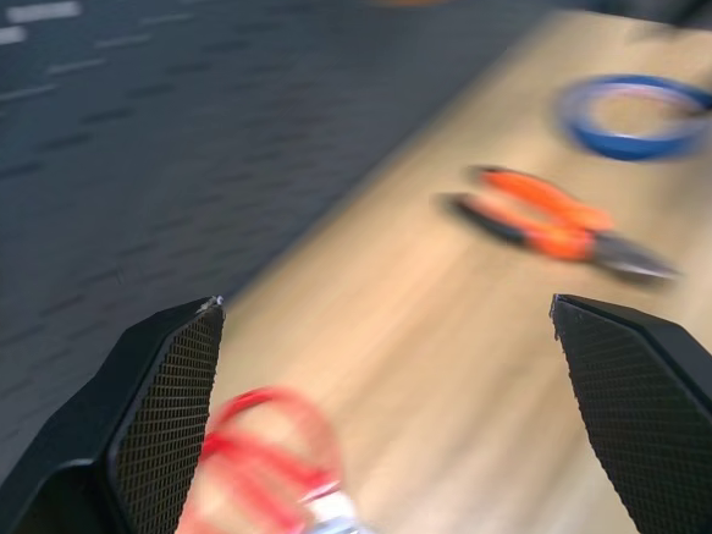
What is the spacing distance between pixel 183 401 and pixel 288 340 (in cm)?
24.3

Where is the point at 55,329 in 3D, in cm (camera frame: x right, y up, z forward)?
(-16.6, -3.4, 26.2)

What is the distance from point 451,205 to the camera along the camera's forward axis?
1.211 ft

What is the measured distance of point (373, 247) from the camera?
0.358 m

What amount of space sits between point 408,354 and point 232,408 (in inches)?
4.46

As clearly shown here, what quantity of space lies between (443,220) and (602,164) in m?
0.132

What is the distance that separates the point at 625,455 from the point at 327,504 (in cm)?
20.2

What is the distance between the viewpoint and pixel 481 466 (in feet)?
0.811

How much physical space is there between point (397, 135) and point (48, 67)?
269 millimetres

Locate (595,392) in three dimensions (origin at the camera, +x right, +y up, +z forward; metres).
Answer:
(0.045, -0.023, 0.090)

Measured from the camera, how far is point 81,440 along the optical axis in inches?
2.31

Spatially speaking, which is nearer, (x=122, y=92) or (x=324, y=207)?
(x=122, y=92)

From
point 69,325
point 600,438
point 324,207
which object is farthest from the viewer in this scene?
point 324,207

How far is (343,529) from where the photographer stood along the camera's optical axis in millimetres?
240

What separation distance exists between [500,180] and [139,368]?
1.115 ft

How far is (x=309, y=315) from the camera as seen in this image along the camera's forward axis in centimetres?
33.0

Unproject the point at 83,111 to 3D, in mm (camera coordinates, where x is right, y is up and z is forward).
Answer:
(-125, 72, 218)

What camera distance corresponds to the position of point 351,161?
0.383 metres

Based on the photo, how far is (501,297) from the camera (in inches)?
12.15

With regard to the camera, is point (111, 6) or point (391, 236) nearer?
point (111, 6)

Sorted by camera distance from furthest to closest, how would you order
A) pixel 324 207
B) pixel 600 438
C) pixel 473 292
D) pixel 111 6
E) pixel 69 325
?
pixel 324 207 → pixel 473 292 → pixel 69 325 → pixel 111 6 → pixel 600 438

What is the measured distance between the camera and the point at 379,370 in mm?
294

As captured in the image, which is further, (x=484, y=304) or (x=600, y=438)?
(x=484, y=304)
